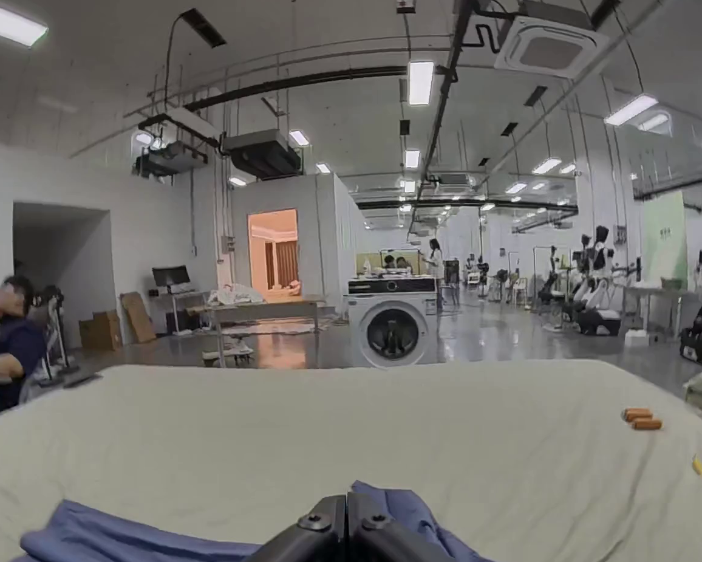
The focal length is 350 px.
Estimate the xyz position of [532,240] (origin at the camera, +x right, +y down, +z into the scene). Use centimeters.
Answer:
(440.8, -113.2, 777.5)

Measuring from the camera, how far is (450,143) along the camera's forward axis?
345.61 inches

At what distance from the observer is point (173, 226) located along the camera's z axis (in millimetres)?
6566

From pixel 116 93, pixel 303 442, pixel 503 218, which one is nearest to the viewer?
pixel 303 442

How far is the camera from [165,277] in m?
5.810

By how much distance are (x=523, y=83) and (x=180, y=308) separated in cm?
879.0

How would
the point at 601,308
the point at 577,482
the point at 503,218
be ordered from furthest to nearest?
the point at 503,218 > the point at 601,308 > the point at 577,482

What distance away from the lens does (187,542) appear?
0.314m

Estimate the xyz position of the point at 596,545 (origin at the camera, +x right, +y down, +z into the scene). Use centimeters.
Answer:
(29.9, 29.7, 25.4)

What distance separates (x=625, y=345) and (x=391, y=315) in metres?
3.429

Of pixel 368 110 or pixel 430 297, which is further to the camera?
pixel 368 110

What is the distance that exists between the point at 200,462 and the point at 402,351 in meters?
1.912

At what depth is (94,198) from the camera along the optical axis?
461.1 cm

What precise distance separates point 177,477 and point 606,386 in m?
1.076

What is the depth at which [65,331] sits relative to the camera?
5.019 m

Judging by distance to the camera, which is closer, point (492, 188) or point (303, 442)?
point (303, 442)

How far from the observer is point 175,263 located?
6.535m

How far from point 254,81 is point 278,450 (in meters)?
7.605

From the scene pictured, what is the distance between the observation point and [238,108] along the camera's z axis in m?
6.631

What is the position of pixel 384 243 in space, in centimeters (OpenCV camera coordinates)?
(81.2, -94.3, 854.6)

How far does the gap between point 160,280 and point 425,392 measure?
6.068 m

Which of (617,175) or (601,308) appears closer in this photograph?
(601,308)

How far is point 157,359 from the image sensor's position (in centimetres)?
392.6
